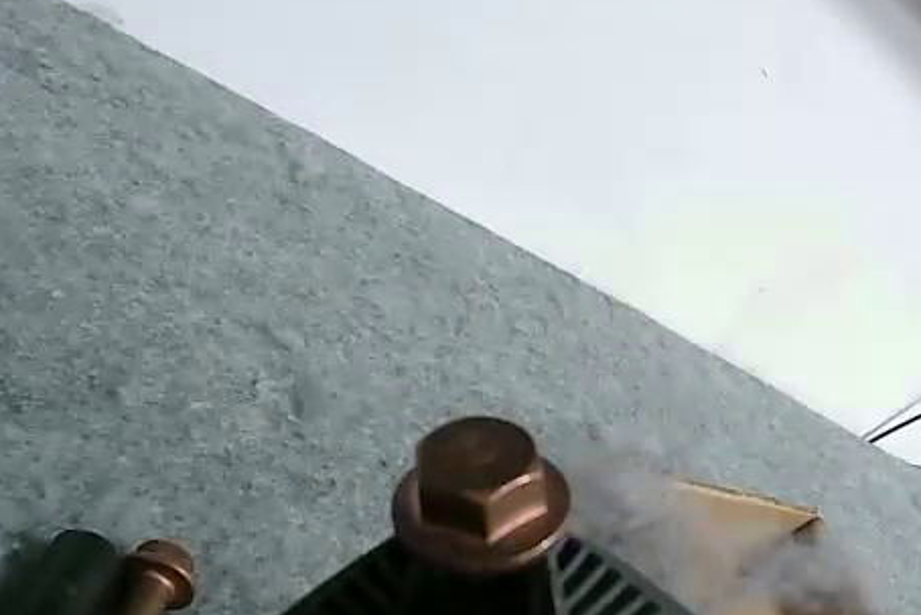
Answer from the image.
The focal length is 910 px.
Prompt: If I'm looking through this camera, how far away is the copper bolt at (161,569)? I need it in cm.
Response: around 20.4 cm

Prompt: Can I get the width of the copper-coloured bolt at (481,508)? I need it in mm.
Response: around 22 mm

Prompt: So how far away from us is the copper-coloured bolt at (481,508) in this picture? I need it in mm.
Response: around 106 mm

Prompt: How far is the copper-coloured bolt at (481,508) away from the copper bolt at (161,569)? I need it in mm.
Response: around 126 mm

